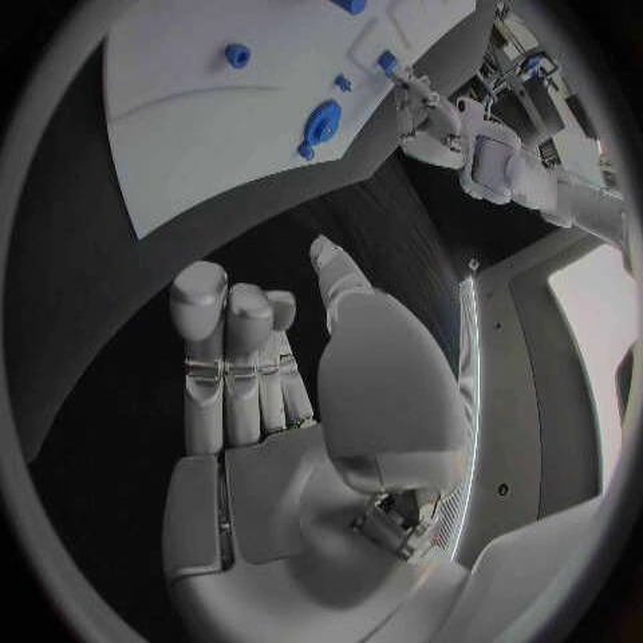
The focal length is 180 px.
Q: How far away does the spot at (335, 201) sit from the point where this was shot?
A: From the viewpoint of this photo, the spot at (335, 201) is 102.1 cm away.
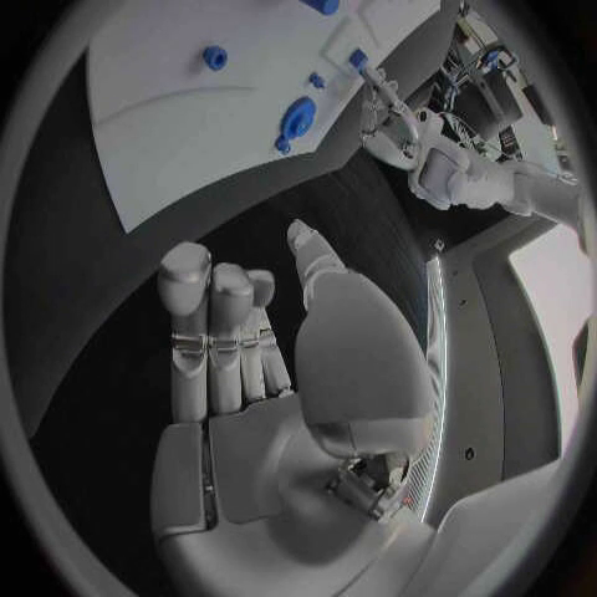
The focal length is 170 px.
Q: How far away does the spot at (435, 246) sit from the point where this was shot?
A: From the viewpoint of this photo, the spot at (435, 246) is 218.0 cm away.
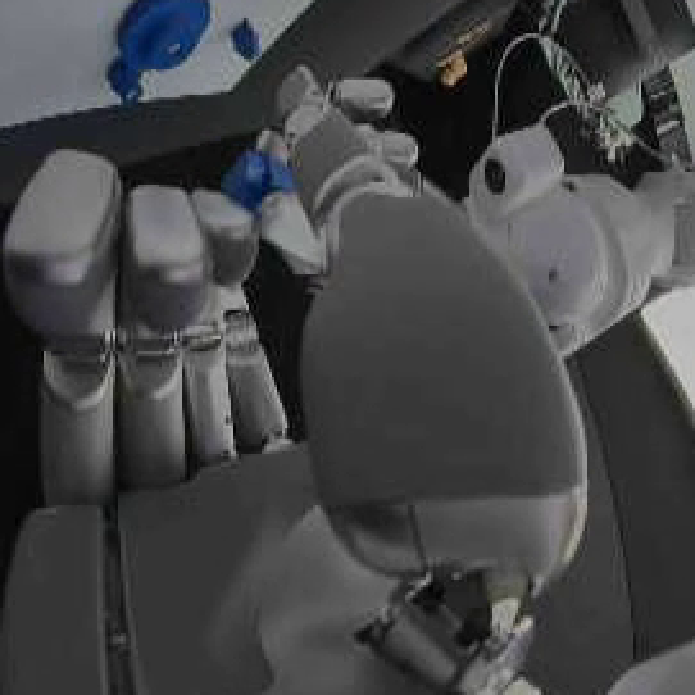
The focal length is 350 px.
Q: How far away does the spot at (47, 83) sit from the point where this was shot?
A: From the viewpoint of this photo, the spot at (47, 83) is 11.8 cm away.
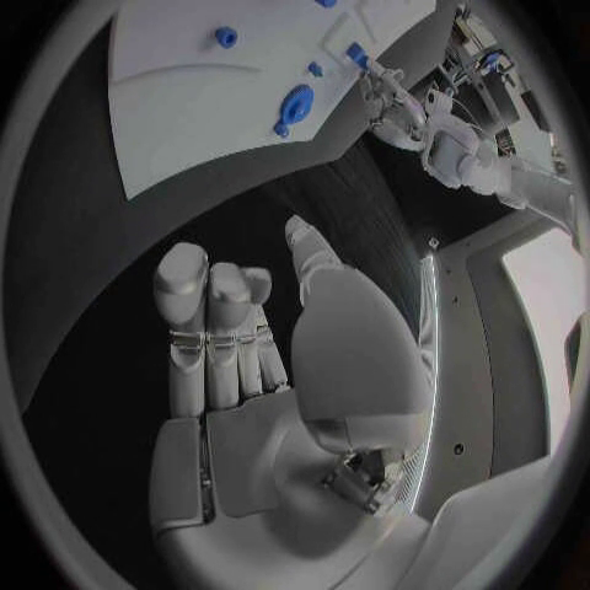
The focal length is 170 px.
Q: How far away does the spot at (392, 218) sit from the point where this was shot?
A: From the viewpoint of this photo, the spot at (392, 218) is 184.5 cm away.
